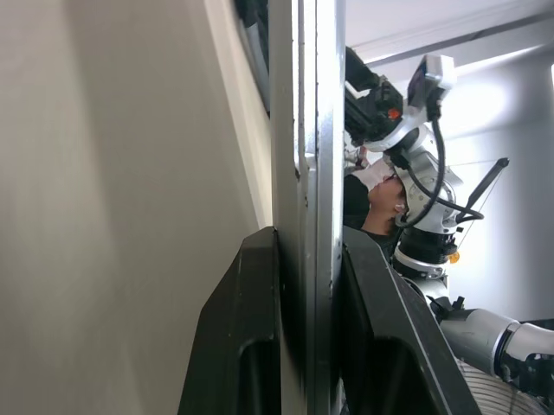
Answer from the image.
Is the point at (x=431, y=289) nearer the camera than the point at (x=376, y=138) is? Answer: nope
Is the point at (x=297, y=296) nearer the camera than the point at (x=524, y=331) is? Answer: yep
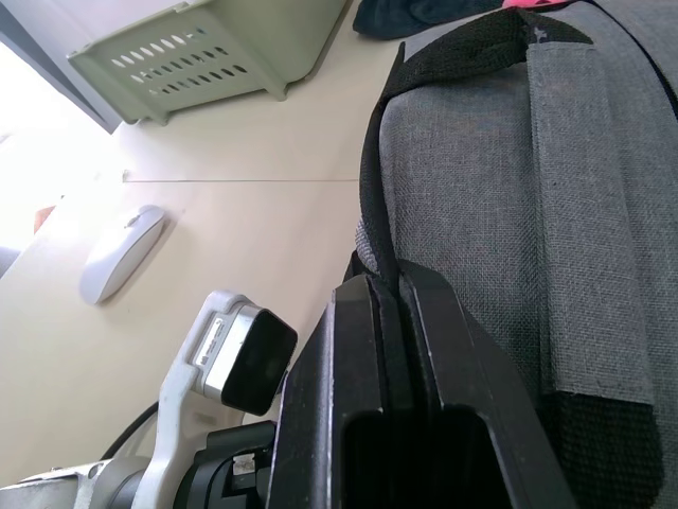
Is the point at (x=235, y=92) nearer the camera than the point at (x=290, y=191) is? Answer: nope
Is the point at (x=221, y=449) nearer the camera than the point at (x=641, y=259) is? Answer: nope
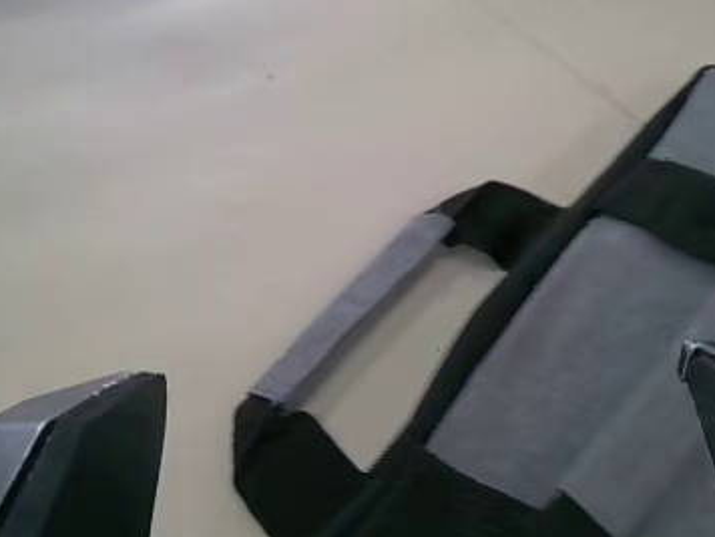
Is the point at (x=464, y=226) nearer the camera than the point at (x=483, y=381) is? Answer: nope
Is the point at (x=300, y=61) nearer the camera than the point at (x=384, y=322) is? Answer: nope
